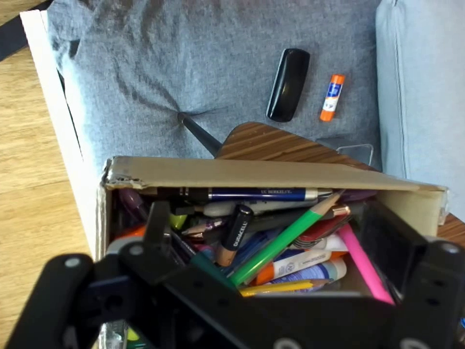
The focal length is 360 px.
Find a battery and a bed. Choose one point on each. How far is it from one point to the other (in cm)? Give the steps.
Battery: pixel (234, 233), depth ≈ 25.4 cm
Bed: pixel (187, 58), depth ≈ 74.8 cm
Offset in the image plane ≈ 29.4 cm
Depth offset = 74.8 - 25.4 = 49.4 cm
Straight-line distance = sqrt(offset in the image plane^2 + depth offset^2) = sqrt(29.4^2 + 49.4^2) = 57.5 cm
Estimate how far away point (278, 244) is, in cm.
26.1
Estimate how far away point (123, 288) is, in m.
0.112
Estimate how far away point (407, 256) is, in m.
0.127
